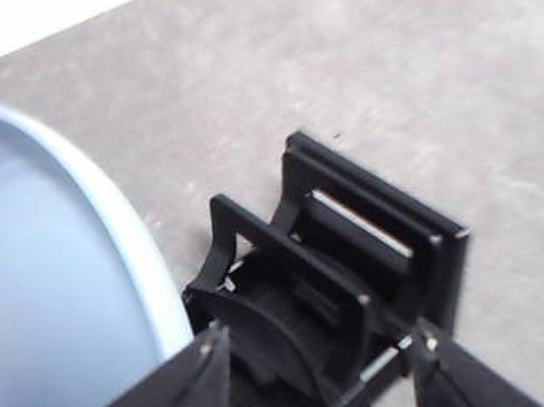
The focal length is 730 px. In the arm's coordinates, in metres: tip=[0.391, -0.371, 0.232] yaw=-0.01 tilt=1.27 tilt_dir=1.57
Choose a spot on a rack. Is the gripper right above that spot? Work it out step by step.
Rack: at (357, 249)
Spot straight below the gripper: below the image
Offset right in the image ≈ 0.015 m
Offset up in the image ≈ 0.198 m
Image right, in the arm's axes = (cos(yaw), sin(yaw)) = (cos(-0.01), sin(-0.01)) = (1.000, -0.010)
Image up, in the arm's axes = (-sin(yaw), cos(yaw)) = (0.010, 1.000)
Move = offset right * image right + offset up * image up = 0.015 * (1.000, -0.010) + 0.198 * (0.010, 1.000) = (0.017, 0.198) m
Goal = tip + move = (0.391, -0.371) + (0.017, 0.198) = (0.408, -0.173) m
Length of the move = sqrt(0.017^2 + 0.198^2) = 0.199 m
Lined up (within 0.02 m)? 0.199 >= 0.02, so no
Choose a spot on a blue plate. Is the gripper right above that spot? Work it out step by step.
Blue plate: at (4, 297)
Spot straight below the gripper: below the image
Offset right in the image ≈ -0.122 m
Offset up in the image ≈ 0.108 m
Image right, in the arm's axes = (cos(yaw), sin(yaw)) = (cos(-0.01), sin(-0.01)) = (1.000, -0.010)
Image up, in the arm's axes = (-sin(yaw), cos(yaw)) = (0.010, 1.000)
Move = offset right * image right + offset up * image up = -0.122 * (1.000, -0.010) + 0.108 * (0.010, 1.000) = (-0.121, 0.109) m
Goal = tip + move = (0.391, -0.371) + (-0.121, 0.109) = (0.270, -0.262) m
Length of the move = sqrt((-0.121)^2 + 0.109^2) = 0.163 m
Lined up (within 0.02 m)? 0.163 >= 0.02, so no
